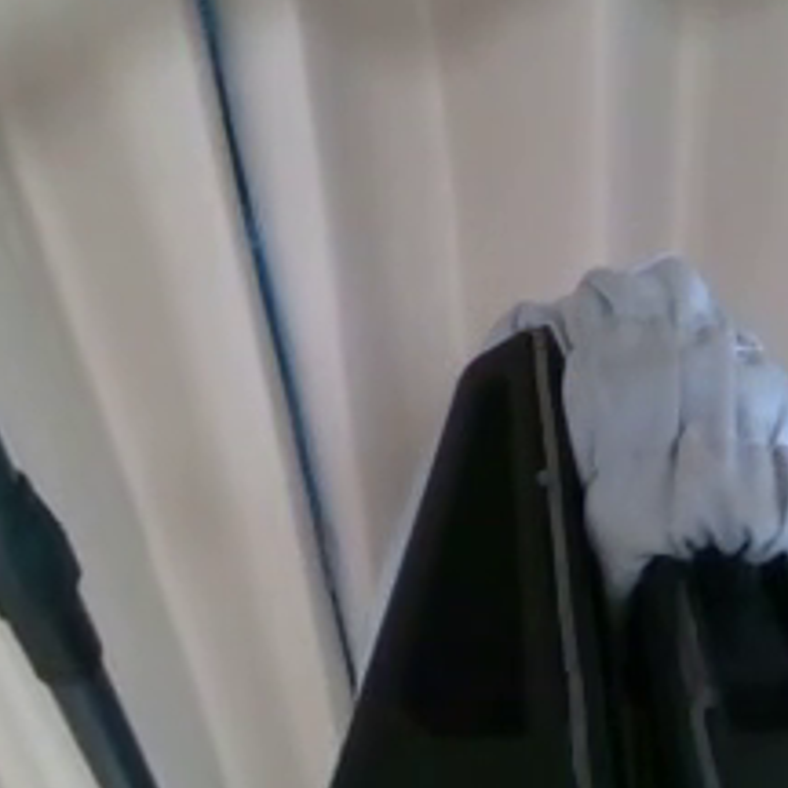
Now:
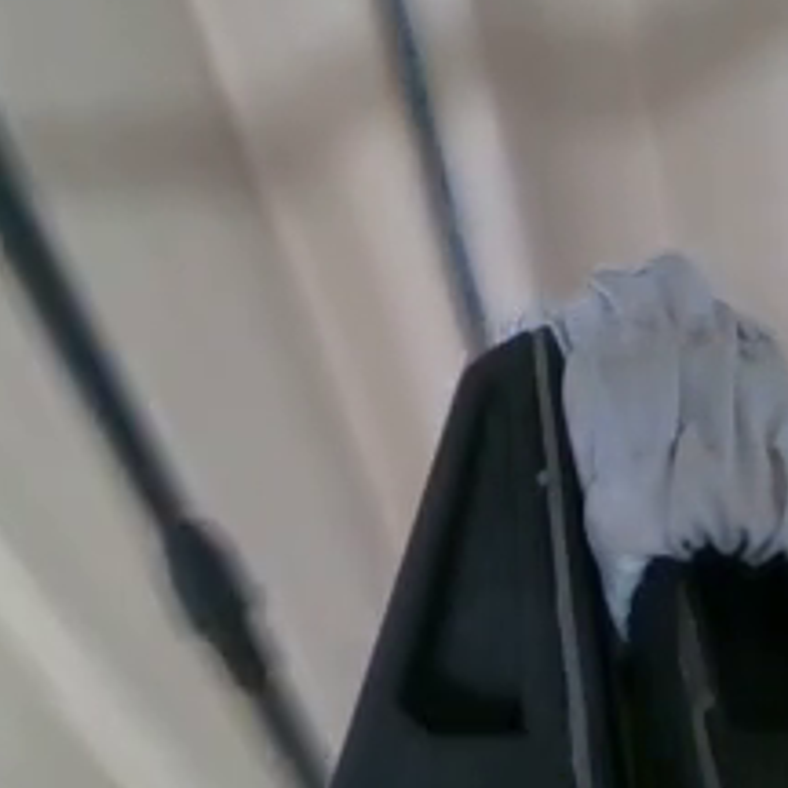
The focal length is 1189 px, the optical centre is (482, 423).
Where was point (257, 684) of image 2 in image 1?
[89, 672]
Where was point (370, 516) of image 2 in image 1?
[125, 516]
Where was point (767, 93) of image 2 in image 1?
[574, 17]
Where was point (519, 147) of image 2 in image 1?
[319, 70]
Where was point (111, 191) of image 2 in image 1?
out of view
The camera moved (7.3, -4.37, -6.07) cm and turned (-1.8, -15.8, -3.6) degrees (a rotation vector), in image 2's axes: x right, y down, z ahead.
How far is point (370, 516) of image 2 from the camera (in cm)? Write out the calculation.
Same point in image 1: (125, 516)
Lens distortion: small
Corrected for the turn = (125, 516) rotated by (1.8, 15.8, 3.6) degrees = (459, 464)
Shift in x = 459 - 370 = 89 px
Pixels from centre = 459 - 482 = -23 px
Depth = (focal length · move right - pixels from centre · move ahead) / shift = (1189 · 7.3 - (-23) · (-6.07)) / 89 = (8679.7 - 139.61) / 89 = 8540.09 / 89 = 96.0 cm
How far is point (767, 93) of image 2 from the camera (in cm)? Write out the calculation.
Same point in image 1: (574, 17)
Lens distortion: small
Corrected for the turn = (574, 17) rotated by (1.8, 15.8, 3.6) degrees = (953, -36)
Shift in x = 953 - 767 = 186 px
Pixels from centre = 953 - 482 = 471 px
Depth = (focal length · move right - pixels from centre · move ahead) / shift = (1189 · 7.3 - 471 · (-6.07)) / 186 = (8679.7 - (-2858.97)) / 186 = 11538.67 / 186 = 62.0 cm
